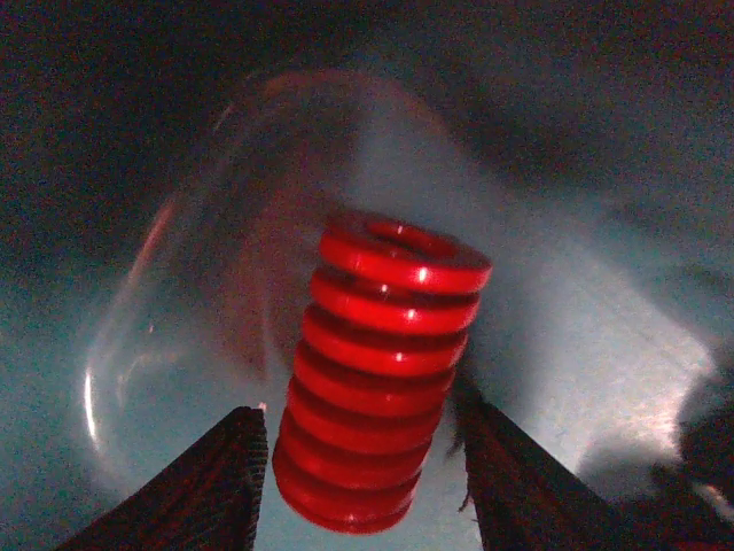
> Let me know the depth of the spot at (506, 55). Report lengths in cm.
7.8cm
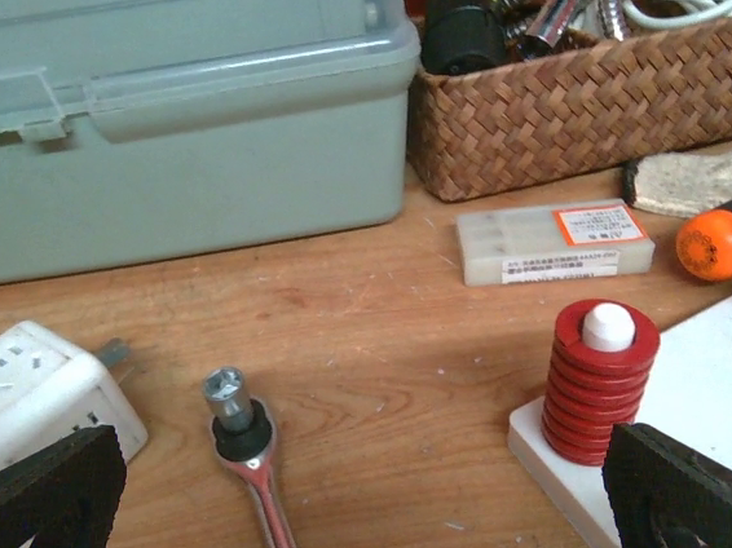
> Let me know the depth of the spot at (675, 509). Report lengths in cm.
7.5cm
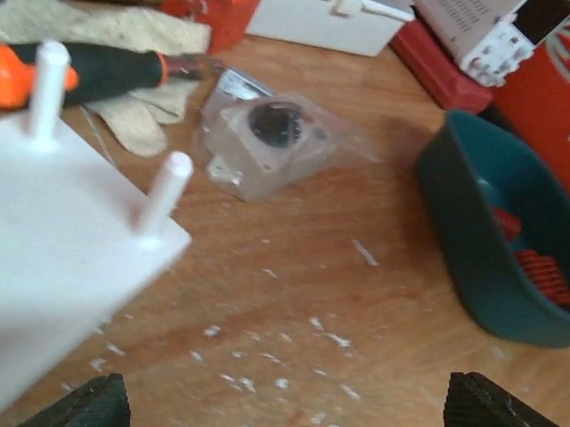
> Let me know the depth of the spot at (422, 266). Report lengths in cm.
38.2cm
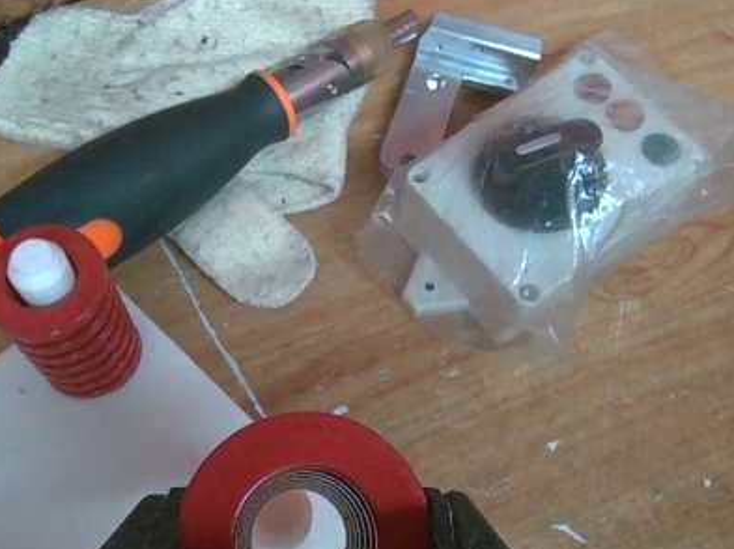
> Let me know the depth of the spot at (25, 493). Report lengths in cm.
19.2cm
